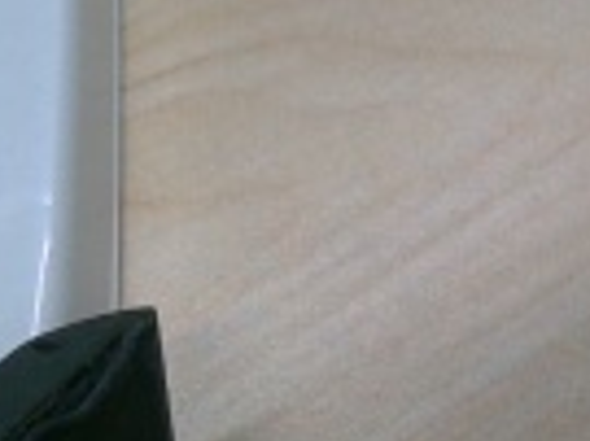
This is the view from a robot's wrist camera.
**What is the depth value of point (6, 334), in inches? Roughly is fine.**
Roughly 5 inches.

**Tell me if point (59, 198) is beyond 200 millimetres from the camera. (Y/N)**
N

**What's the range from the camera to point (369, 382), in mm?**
Maybe 111 millimetres.

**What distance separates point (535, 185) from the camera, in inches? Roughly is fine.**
Around 5 inches.

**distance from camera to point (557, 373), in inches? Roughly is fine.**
Approximately 4 inches.

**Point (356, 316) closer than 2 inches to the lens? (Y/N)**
N

